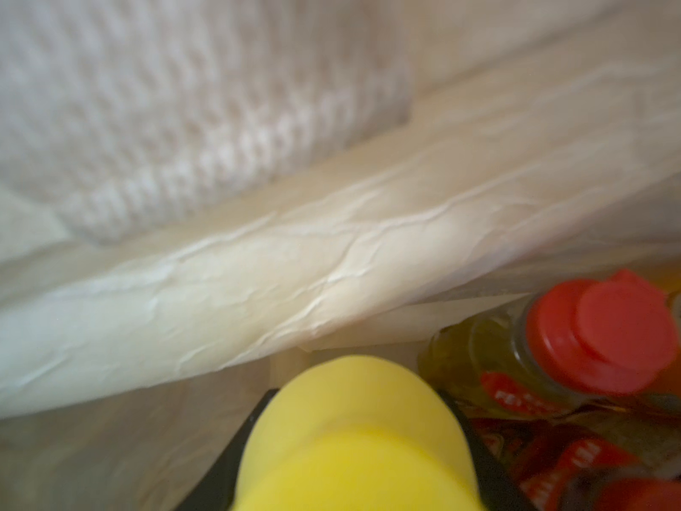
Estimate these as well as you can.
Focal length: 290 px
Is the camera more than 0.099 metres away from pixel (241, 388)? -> yes
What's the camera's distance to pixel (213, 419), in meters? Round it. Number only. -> 0.16
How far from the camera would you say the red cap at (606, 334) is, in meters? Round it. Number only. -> 0.07
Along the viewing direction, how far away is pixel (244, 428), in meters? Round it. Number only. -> 0.08
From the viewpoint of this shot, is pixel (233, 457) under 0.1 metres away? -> yes
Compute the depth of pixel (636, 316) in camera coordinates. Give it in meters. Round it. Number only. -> 0.07
